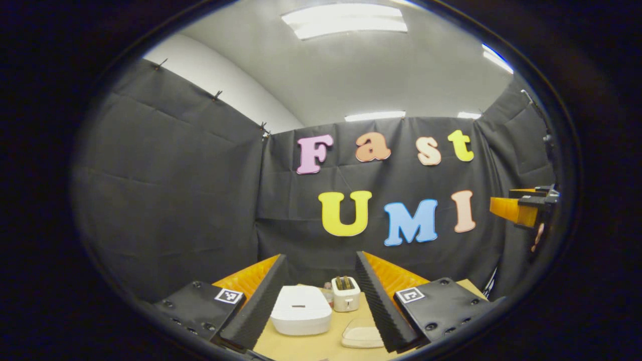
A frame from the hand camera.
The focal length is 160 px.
<question>How far away from the viewer does the white toaster seen at column 345, row 294 sit? In centimeters, please.</question>
<answer>The distance between the lens and the white toaster seen at column 345, row 294 is 59.9 centimetres.</answer>
<question>Please give distance of the white toaster seen at column 345, row 294 from pixel column 330, row 224. In centimeters, please.</question>
<answer>The vector from the white toaster seen at column 345, row 294 to pixel column 330, row 224 has a length of 52.3 centimetres.</answer>
<question>Pixel column 354, row 82 and pixel column 417, row 223: distance? In centimeters, please.</question>
<answer>Measured point to point, pixel column 354, row 82 and pixel column 417, row 223 are 233.8 centimetres apart.</answer>
<question>How far does the camera sit from pixel column 327, row 92? In centimeters, please.</question>
<answer>Along the camera's viewing axis, pixel column 327, row 92 is 226.9 centimetres out.</answer>
<question>How far into the scene is pixel column 417, row 223, counting from the camera? In centimeters, please.</question>
<answer>Looking through the camera, pixel column 417, row 223 is about 83.3 centimetres away.</answer>
